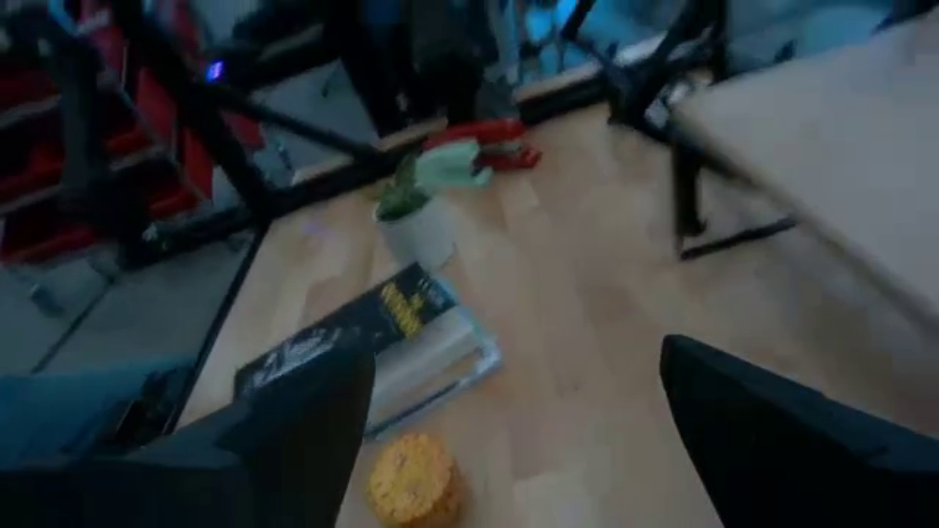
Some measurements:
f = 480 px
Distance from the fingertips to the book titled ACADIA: 0.290 metres.
